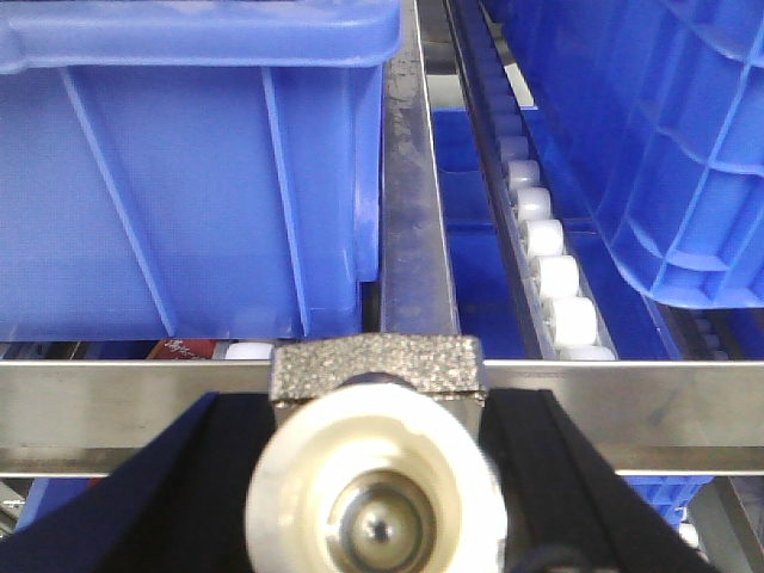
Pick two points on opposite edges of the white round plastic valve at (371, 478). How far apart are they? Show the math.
Actual span ≈ 3.3 cm
Edge pixels: (253, 478), (494, 478)
Span in the image = 494 − 253 = 241 px
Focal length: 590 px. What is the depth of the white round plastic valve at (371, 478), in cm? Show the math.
Distance = focal length × actual span / span in the image = 590 × 3.3 / 241 = 8.1 cm
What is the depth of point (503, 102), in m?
0.483
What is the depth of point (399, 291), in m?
0.283
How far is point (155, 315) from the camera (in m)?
0.291
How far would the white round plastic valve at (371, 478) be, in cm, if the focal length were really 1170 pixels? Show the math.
Distance = focal length × actual span / span in the image = 1170 × 3.3 / 241 = 16.0 cm
